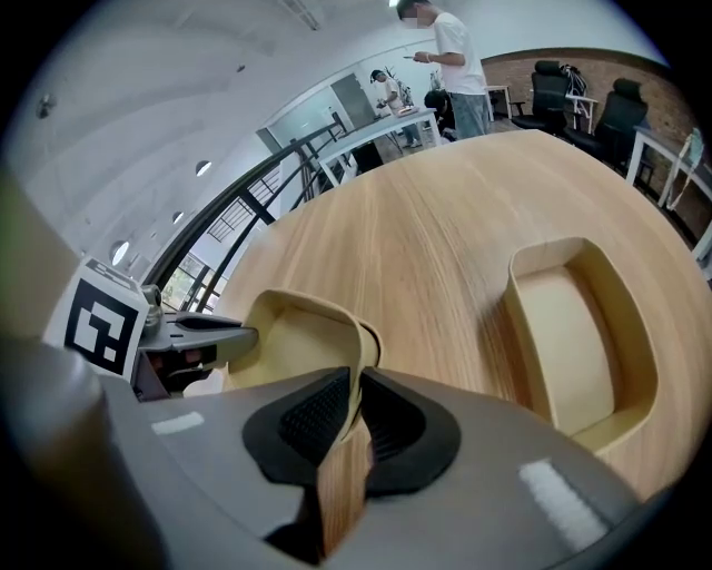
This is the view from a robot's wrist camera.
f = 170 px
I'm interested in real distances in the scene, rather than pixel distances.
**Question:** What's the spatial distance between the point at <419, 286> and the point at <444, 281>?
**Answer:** 2.8 centimetres

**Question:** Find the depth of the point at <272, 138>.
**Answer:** 358.0 centimetres

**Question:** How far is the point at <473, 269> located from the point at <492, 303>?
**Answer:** 4.4 centimetres

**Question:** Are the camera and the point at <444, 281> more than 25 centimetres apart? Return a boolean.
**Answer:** false

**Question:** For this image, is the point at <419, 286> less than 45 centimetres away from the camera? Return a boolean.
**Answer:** true

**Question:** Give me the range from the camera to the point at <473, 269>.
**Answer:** 16.4 centimetres

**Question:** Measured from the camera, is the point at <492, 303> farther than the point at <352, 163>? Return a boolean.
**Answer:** false

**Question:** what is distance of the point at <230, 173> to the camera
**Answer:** 367.5 centimetres

